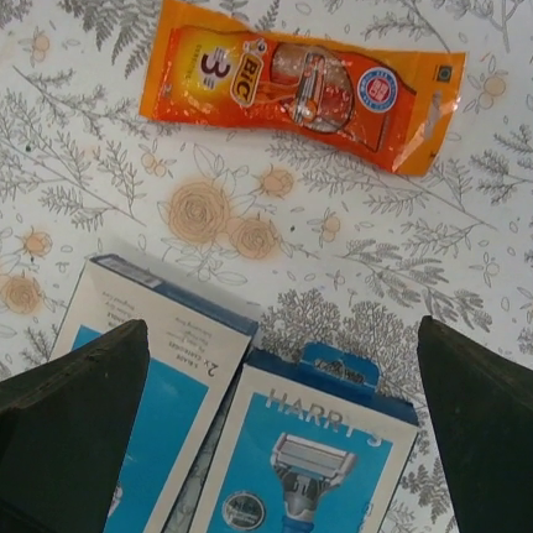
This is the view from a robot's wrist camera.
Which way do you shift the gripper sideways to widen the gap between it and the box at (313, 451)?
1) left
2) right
1
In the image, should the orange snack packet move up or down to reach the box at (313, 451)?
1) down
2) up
1
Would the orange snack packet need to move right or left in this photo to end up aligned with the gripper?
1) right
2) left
2
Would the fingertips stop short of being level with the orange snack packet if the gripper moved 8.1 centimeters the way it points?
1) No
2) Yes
2
